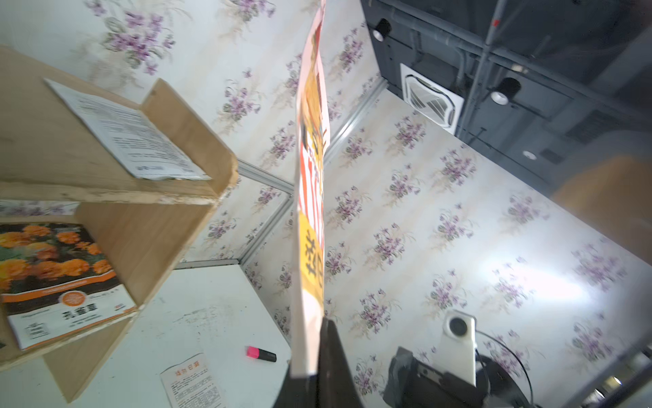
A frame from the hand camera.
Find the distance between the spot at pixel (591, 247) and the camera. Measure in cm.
Approx. 65.6 centimetres.
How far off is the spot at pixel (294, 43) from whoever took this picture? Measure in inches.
Approx. 23.5 inches.
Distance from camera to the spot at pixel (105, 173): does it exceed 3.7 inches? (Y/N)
Y.
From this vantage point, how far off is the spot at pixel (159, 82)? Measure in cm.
Approx. 34.9 centimetres.
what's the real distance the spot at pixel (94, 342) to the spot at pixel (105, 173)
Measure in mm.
Approx. 337 millimetres.
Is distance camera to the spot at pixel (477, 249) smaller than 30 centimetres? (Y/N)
N.
